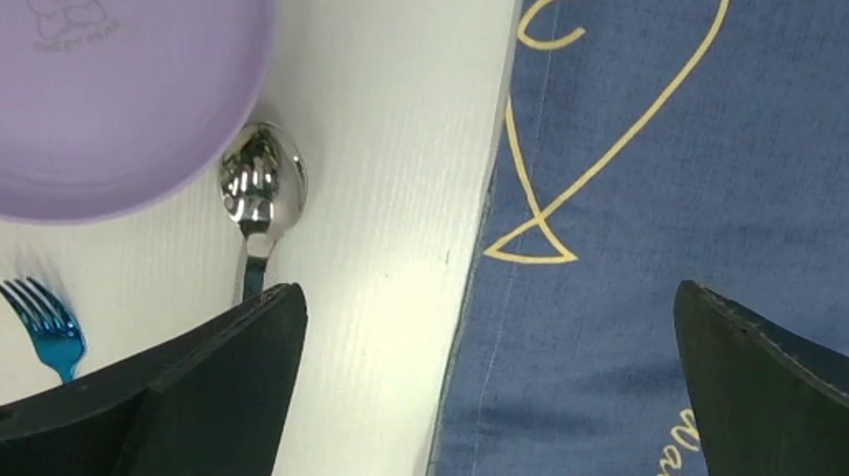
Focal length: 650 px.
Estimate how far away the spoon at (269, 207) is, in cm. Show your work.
Real size ≈ 3.6 cm
Opposite edges: (229, 214), (306, 202)
Apparent size = sqrt((306 - 229)^2 + (214 - 202)^2) = 78 px
Distance from the camera = focal length * real size / apparent size = 650 * 3.6 / 78 = 30.0 cm
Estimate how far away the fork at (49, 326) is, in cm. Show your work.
Real size ≈ 5.2 cm
Opposite edges: (20, 279), (75, 368)
Apparent size = sqrt((75 - 20)^2 + (368 - 279)^2) = 105 px
Distance from the camera = focal length * real size / apparent size = 650 * 5.2 / 105 = 32.2 cm
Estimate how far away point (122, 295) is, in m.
0.327
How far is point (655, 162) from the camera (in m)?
0.344
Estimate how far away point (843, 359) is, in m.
0.095
